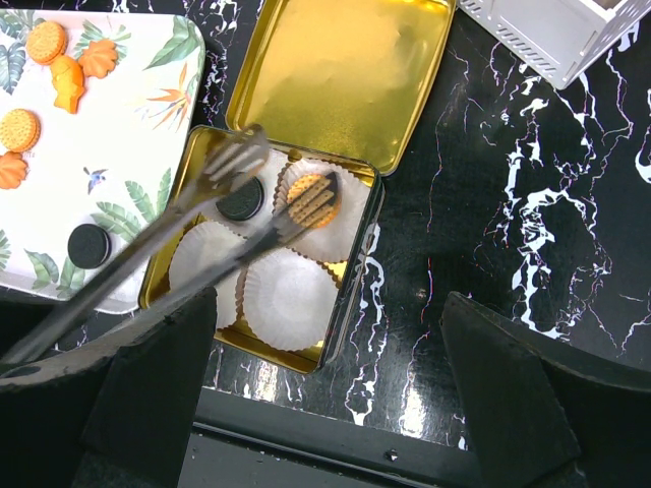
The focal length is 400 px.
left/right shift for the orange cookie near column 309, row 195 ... 1.4cm left
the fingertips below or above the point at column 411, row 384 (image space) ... above
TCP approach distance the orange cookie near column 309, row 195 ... 17.3cm
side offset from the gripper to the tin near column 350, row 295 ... 1.9cm right
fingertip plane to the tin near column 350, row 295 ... 9.7cm
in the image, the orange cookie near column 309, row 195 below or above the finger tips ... above
